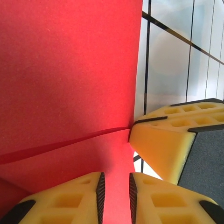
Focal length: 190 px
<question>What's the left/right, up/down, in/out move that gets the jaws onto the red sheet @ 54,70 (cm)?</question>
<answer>left 2.6 centimetres, up 5.5 centimetres and forward 0.6 centimetres</answer>
